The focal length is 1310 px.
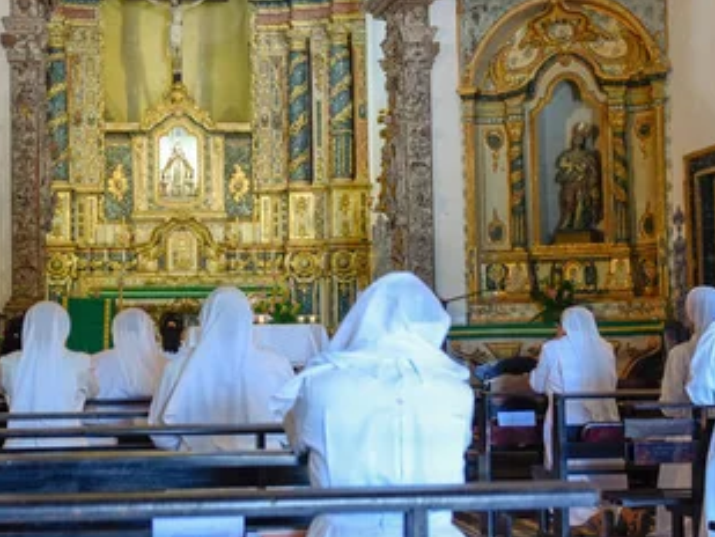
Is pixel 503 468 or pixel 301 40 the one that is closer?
pixel 503 468

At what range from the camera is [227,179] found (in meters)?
19.2

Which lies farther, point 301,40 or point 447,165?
point 301,40

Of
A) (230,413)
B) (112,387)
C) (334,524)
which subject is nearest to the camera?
(334,524)

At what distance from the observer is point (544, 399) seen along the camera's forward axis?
10435 mm

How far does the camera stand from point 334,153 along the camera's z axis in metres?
18.9

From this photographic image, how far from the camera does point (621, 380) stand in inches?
523

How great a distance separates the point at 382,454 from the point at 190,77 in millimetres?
16445

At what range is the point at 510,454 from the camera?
10.9m

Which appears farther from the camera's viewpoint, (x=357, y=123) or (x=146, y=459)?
(x=357, y=123)

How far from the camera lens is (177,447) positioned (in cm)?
688

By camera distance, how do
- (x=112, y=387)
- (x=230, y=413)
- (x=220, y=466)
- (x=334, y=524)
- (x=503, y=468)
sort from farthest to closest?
(x=503, y=468)
(x=112, y=387)
(x=230, y=413)
(x=220, y=466)
(x=334, y=524)

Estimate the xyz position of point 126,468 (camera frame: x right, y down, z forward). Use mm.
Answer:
(-780, 675, 4393)

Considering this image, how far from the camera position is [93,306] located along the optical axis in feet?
53.3

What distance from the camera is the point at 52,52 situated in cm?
1840

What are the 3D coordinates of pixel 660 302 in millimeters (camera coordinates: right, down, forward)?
(3351, 370, 14786)

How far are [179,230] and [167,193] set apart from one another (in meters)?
0.65

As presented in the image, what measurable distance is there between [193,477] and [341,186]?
46.6 ft

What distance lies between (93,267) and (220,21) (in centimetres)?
434

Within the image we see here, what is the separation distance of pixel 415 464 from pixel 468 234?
1119 cm

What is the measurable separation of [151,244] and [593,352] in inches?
394

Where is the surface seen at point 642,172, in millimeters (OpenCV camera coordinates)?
(3230, -1095, 15139)

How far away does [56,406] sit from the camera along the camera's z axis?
7.68 metres
